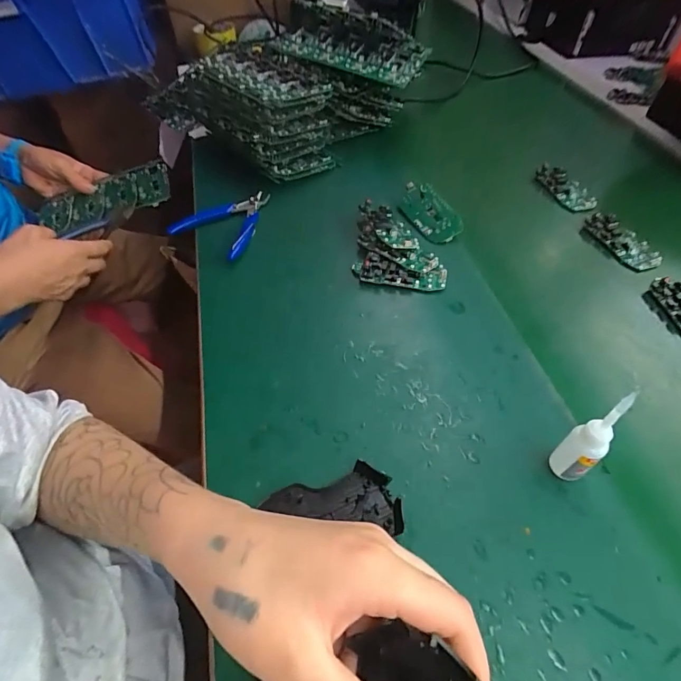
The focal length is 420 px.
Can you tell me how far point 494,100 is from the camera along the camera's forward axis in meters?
0.861

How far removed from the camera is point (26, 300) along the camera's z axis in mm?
486

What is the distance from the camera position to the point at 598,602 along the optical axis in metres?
0.266

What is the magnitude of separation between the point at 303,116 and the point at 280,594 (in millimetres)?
547

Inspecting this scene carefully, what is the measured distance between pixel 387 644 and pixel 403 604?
3.0 centimetres

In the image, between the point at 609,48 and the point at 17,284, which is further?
the point at 609,48

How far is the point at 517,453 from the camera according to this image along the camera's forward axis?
1.080 feet

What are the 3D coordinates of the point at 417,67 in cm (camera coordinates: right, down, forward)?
(10.4, -37.0, 57.1)

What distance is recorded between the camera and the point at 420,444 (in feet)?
1.101

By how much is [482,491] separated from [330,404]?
0.136 m

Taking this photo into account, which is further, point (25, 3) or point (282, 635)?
point (25, 3)

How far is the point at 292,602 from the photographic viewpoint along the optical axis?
168 mm

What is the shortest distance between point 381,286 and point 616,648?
0.328 metres

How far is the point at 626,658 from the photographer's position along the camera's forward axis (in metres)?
0.248

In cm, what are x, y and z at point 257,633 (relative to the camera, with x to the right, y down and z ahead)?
(-3.3, 11.5, 16.5)

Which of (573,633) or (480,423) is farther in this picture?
(480,423)

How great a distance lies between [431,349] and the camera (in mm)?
390

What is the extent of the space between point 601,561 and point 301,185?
0.507 metres

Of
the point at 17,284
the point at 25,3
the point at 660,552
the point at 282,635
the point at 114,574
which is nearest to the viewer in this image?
the point at 282,635

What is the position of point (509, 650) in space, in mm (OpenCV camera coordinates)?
(102, 188, 255)

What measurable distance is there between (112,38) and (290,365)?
82.1 cm

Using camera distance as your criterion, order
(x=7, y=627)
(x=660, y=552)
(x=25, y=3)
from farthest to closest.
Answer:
(x=25, y=3) → (x=660, y=552) → (x=7, y=627)

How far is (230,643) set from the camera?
169 mm
